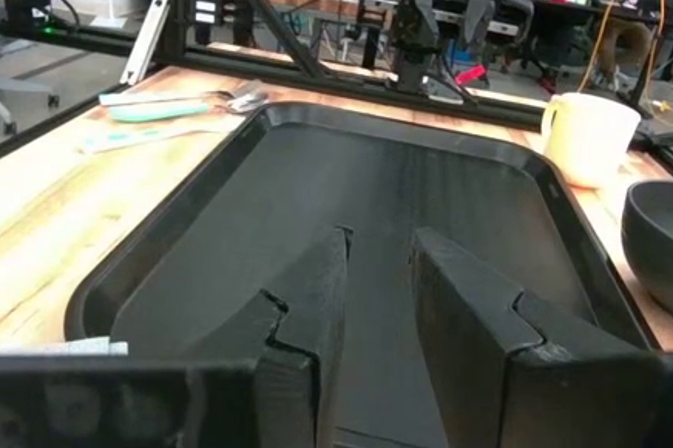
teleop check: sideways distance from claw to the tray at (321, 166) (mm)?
My estimate is 34 mm to the left.
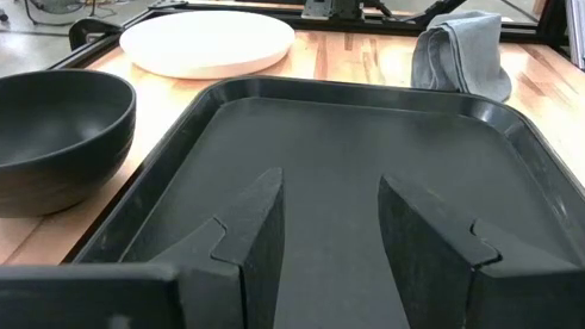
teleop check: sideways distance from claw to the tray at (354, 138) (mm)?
My estimate is 47 mm to the right.
